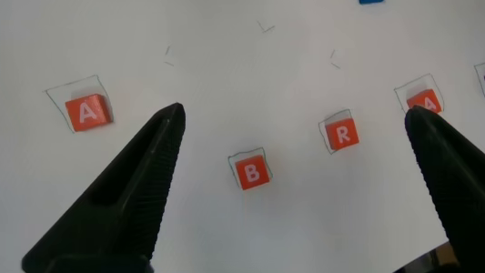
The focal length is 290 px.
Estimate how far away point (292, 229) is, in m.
0.330
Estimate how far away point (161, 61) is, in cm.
30.6
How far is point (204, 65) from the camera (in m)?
0.314
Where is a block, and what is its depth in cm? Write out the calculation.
Position in the image: (88, 112)
Opposite edges: (83, 97), (92, 127)
Size in the image = sqrt((92 - 83)^2 + (127 - 97)^2) = 31 px
Physical size ≈ 3.0 cm
Depth = focal length * physical size / size in the image = 290 * 3.0 / 31 = 28.1 cm
